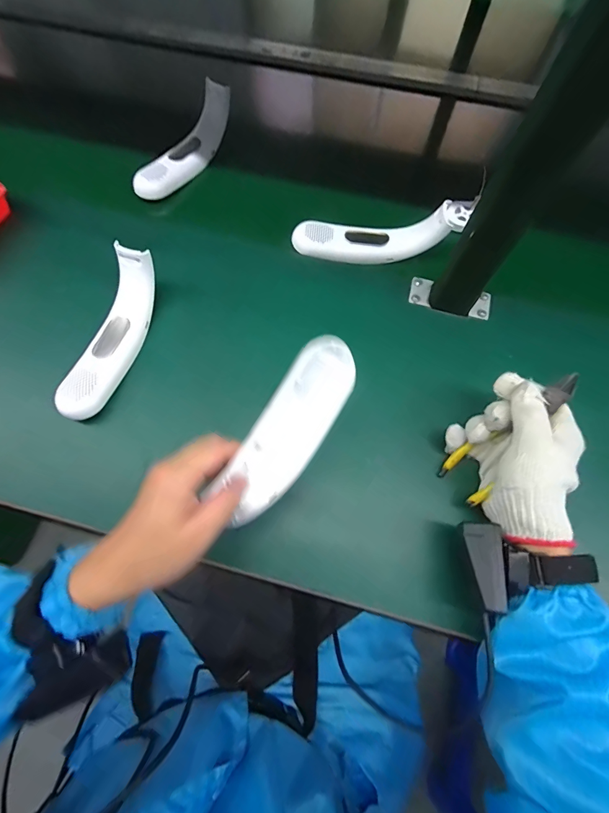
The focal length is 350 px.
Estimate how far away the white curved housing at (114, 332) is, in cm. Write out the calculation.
Edges: (145, 250), (79, 420)
True size: about 20.5 cm
Apparent size = sqrt((145 - 79)^2 + (420 - 250)^2) = 182 px
Depth = focal length * true size / apparent size = 350 * 20.5 / 182 = 39.4 cm
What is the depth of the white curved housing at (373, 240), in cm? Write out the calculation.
Edges: (291, 244), (469, 218)
True size: about 23.5 cm
Apparent size = sqrt((469 - 291)^2 + (244 - 218)^2) = 180 px
Depth = focal length * true size / apparent size = 350 * 23.5 / 180 = 45.7 cm
